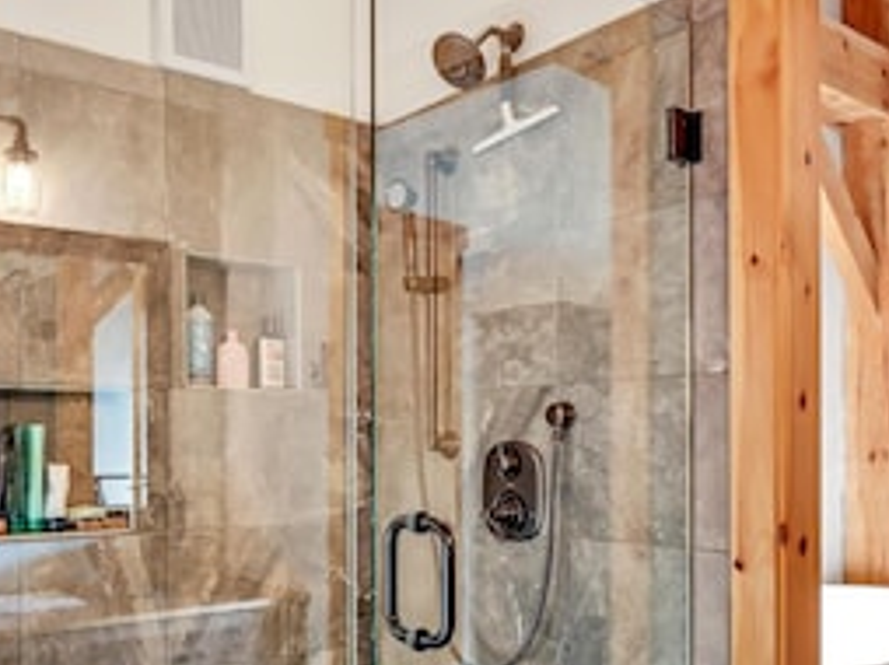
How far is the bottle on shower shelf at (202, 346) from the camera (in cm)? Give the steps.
Edges: (200, 301), (200, 383)
True size ≈ 19.5 cm
Apparent size = 383 − 301 = 82 px
Focal length ≈ 960 px
Distance = focal length × true size / apparent size = 960 × 19.5 / 82 = 228.3 cm
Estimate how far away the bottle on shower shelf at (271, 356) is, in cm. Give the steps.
Edges: (270, 315), (272, 388)
True size ≈ 17.9 cm
Apparent size = √((272 − 270)² + (388 − 315)²) = 73 px
Distance = focal length × true size / apparent size = 960 × 17.9 / 73 = 235.4 cm
